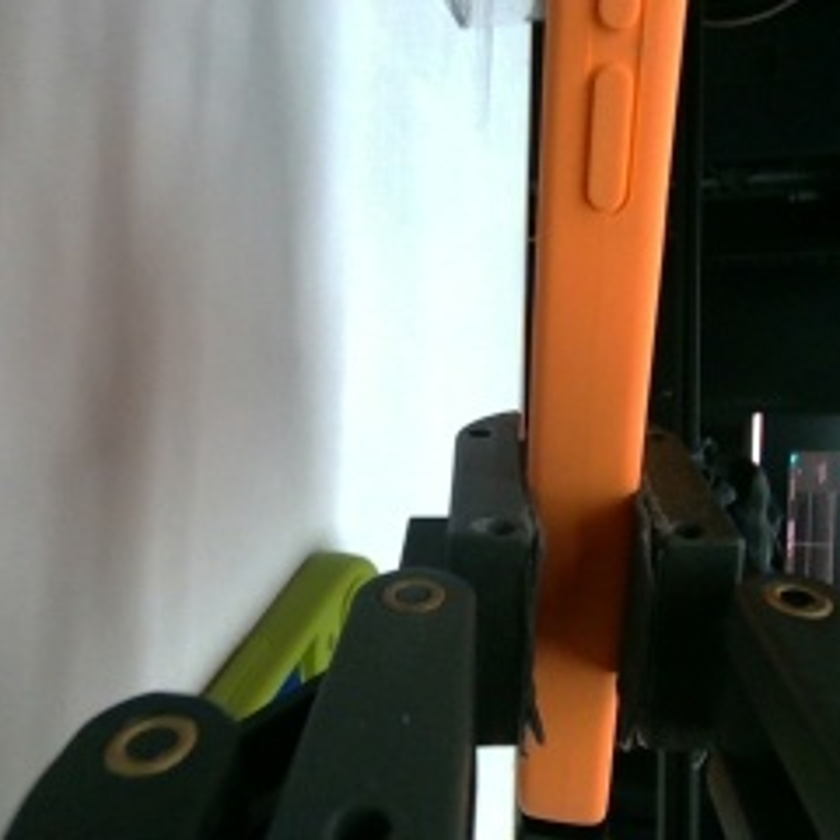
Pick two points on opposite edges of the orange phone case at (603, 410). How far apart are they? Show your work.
Real span ~ 1.2 cm
Edges: (530, 407), (645, 413)
Apparent span = sqrt((645 - 530)**2 + (413 - 407)**2) = 115 px
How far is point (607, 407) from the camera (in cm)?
7.9
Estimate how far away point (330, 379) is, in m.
0.212
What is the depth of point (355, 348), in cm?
22.7
